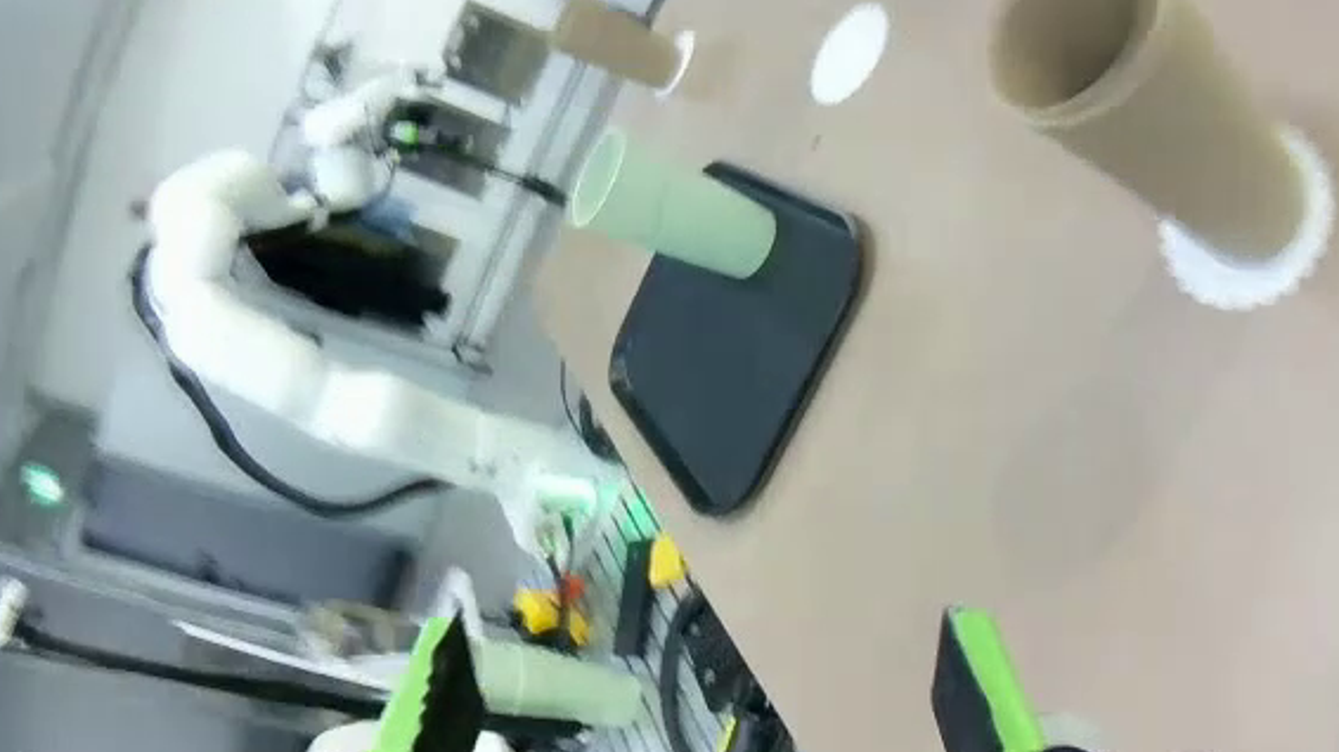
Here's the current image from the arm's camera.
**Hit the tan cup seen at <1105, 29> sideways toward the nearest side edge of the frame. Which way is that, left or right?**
Right.

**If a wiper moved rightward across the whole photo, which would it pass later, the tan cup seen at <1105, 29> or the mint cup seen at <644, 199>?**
The tan cup.

